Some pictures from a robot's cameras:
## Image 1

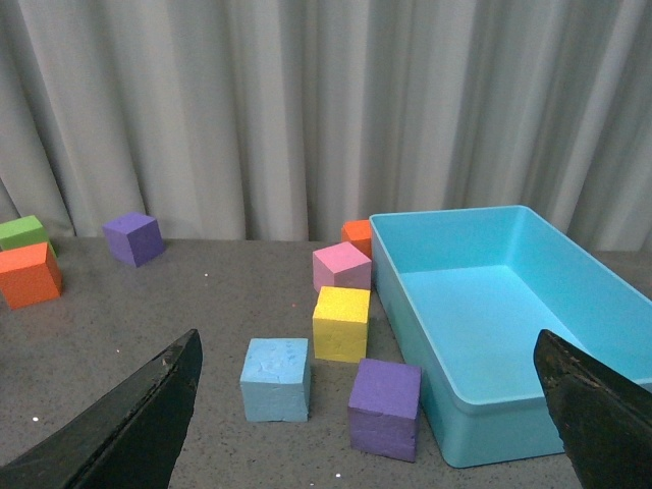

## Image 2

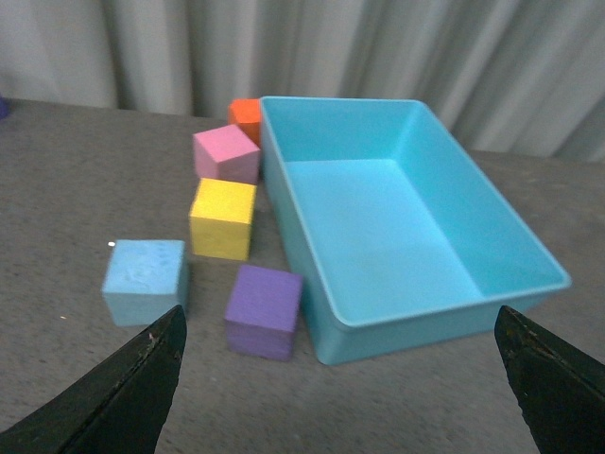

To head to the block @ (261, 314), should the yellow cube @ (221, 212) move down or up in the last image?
down
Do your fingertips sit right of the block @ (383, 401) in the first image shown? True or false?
false
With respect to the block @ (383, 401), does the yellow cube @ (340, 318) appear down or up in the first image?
up
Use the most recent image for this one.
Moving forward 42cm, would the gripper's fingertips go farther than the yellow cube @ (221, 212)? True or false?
true
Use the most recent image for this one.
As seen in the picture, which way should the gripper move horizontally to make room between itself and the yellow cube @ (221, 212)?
right
